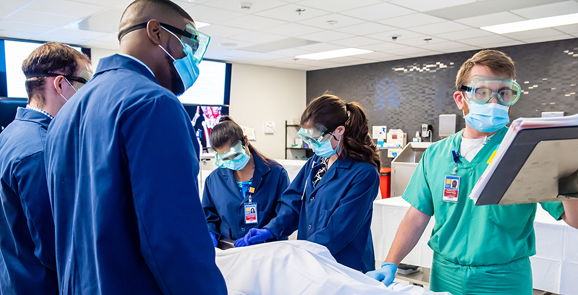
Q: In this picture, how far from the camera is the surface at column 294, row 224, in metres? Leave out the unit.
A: 2.069
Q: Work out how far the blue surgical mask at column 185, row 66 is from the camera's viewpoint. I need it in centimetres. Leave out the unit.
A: 133.7
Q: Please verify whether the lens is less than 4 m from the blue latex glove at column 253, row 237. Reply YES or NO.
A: YES
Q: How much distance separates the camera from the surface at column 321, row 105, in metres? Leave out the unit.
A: 2.025
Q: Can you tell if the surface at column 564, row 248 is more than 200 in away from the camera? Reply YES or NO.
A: NO
